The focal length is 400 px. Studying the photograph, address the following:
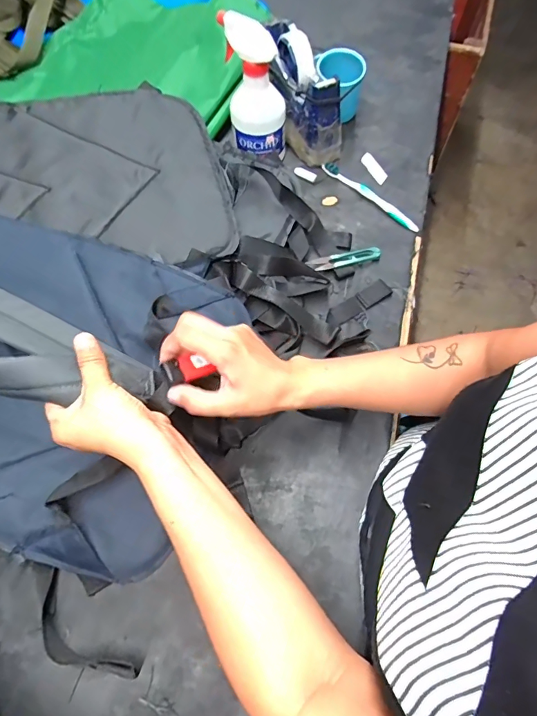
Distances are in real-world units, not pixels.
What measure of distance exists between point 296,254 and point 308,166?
191 millimetres

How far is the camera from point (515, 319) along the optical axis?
141.0 centimetres

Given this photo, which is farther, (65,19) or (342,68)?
(65,19)

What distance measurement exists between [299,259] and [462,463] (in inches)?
13.52

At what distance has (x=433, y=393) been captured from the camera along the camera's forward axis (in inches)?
14.31

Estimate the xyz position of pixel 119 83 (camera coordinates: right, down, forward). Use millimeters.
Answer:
(-246, -459, 647)

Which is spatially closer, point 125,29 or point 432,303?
point 125,29

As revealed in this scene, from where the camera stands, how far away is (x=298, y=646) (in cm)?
27.4

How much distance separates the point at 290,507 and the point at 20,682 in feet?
0.907

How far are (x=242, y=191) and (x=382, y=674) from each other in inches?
20.48

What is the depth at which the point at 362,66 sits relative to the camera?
0.578 meters

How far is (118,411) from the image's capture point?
323 mm

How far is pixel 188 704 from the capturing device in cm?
38.1

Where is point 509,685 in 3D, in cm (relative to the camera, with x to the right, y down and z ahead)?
(9.5, 12.6, 16.3)

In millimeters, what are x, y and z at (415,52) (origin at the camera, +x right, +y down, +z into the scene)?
(280, -580, 703)

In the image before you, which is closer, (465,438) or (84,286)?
(465,438)

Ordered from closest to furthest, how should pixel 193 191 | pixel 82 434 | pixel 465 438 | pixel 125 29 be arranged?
pixel 465 438 < pixel 82 434 < pixel 193 191 < pixel 125 29

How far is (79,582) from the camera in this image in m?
0.415

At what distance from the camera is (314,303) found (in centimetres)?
52.2

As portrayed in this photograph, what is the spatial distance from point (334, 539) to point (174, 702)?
0.191 m

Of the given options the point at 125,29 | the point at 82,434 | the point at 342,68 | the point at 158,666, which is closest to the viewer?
the point at 82,434

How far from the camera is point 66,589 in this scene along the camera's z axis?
0.410 m

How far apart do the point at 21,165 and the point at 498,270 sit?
1533mm
